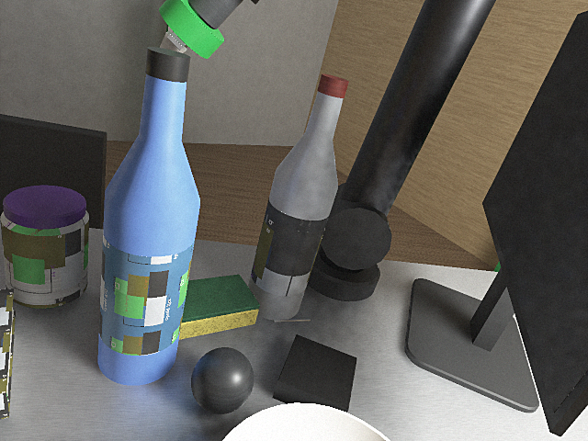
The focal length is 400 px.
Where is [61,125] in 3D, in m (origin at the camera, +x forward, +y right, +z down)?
(1.600, -0.933, -0.381)

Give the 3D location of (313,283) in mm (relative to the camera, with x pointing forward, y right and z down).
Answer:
(591, 29, 93)

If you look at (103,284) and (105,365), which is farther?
(105,365)

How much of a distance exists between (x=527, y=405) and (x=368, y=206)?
307 mm

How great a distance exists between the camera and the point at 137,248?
315 millimetres

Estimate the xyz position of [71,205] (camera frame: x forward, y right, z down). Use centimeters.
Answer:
(41.9, -23.4, -1.6)

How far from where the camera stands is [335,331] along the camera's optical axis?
20.77 inches

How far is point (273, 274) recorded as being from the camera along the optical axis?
1.597 ft

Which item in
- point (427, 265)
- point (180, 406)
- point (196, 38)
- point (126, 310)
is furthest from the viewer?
point (427, 265)

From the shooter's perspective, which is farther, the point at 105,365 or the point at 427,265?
the point at 427,265

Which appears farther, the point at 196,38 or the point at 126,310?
the point at 196,38

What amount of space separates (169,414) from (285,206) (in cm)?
23.6

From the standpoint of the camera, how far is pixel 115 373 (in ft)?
1.240

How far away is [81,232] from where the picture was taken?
0.426 meters

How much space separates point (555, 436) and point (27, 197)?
63.8 cm

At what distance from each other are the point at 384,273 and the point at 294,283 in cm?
25.4

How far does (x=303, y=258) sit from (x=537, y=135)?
16.04 inches

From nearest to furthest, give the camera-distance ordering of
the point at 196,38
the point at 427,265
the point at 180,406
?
the point at 180,406 → the point at 196,38 → the point at 427,265

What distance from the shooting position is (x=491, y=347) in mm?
551

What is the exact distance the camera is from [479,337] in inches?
21.73

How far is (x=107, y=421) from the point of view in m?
0.348

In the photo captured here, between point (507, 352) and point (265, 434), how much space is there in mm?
399

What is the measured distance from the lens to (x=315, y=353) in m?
0.444
